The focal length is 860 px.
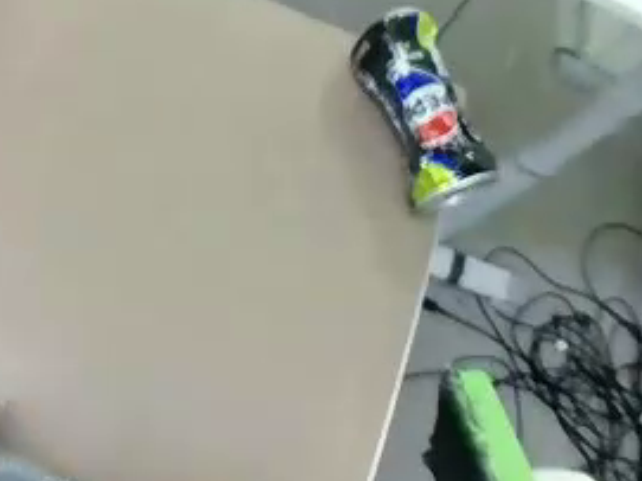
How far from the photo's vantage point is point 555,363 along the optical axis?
1.56m

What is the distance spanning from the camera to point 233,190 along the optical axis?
1.526ft

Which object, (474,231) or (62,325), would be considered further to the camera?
(474,231)

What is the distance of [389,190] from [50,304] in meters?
0.20

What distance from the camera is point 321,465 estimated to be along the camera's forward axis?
1.439 feet

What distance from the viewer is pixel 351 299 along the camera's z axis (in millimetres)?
471

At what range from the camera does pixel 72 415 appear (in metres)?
0.40

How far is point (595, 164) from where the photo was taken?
1731mm

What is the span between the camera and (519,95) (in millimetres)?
1735

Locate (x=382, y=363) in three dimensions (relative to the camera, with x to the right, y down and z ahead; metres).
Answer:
(0.035, 0.068, 0.467)

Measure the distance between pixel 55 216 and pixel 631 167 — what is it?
1.57m

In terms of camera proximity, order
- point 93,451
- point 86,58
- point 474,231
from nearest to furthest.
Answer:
point 93,451, point 86,58, point 474,231

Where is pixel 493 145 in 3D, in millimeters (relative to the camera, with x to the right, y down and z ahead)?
(346, -182, 1671)

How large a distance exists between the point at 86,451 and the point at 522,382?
1.23 metres

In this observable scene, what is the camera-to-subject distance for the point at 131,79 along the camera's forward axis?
1.519ft

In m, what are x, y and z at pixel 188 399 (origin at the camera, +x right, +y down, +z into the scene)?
(-0.066, 0.081, 0.426)

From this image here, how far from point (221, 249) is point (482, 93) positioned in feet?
4.39

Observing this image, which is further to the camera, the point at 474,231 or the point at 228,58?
the point at 474,231

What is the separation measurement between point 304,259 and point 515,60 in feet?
4.63

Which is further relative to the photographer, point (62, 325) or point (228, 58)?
point (228, 58)

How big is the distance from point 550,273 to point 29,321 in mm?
1342

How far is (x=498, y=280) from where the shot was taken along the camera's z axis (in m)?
1.54

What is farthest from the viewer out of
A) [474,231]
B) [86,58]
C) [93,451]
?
[474,231]
